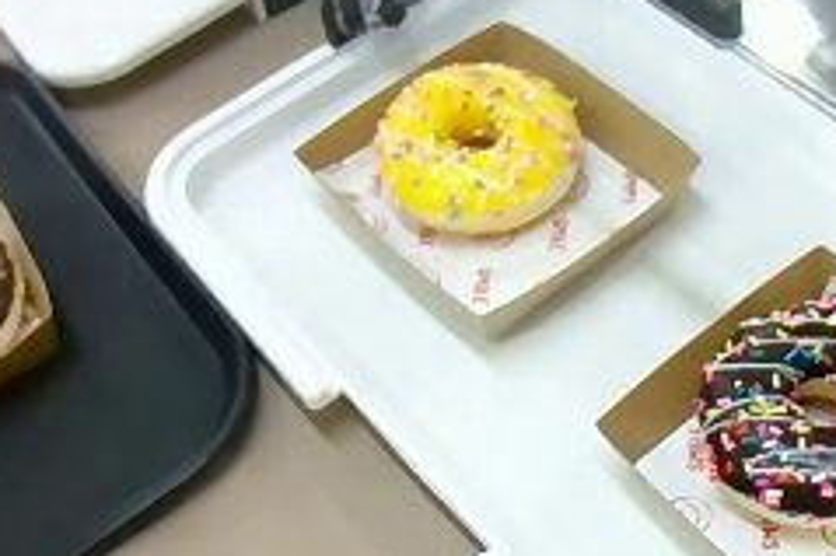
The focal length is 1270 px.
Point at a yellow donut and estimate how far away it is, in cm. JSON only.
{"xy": [477, 145], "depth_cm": 57.5}
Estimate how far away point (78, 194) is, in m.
0.62
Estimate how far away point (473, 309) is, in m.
0.52
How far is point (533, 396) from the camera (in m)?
0.52
